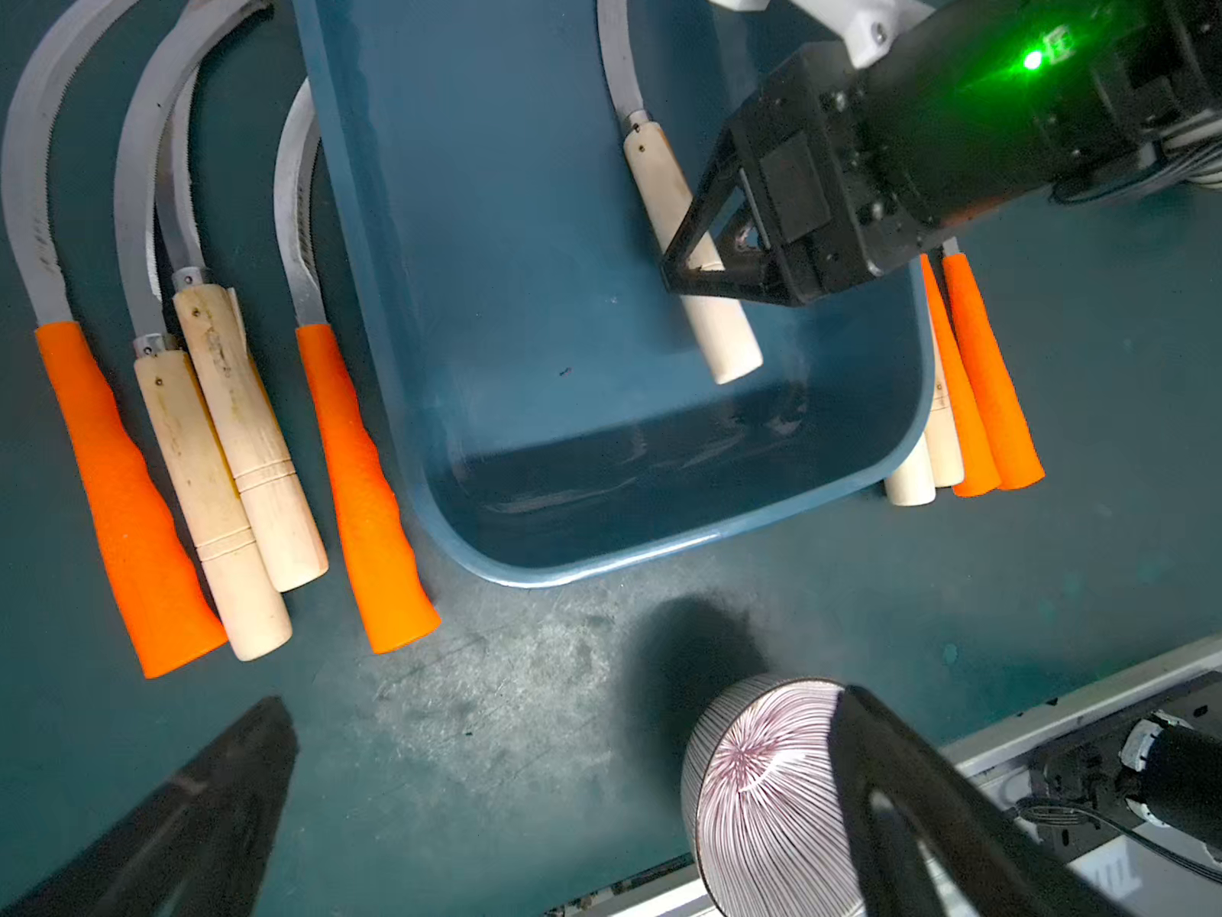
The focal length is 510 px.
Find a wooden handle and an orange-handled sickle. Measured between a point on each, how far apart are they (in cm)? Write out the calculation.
Wooden handle: pixel (206, 307), depth ≈ 21.9 cm
Orange-handled sickle: pixel (176, 628), depth ≈ 21.4 cm
Offset across the image ≈ 12.7 cm
Depth offset = 21.9 - 21.4 = 0.5 cm
Distance = √(offset across the image² + depth offset²) = √(12.7² + 0.5²) = 12.7 cm
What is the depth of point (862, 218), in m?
0.164
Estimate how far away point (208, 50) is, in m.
0.231
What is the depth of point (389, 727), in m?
0.254
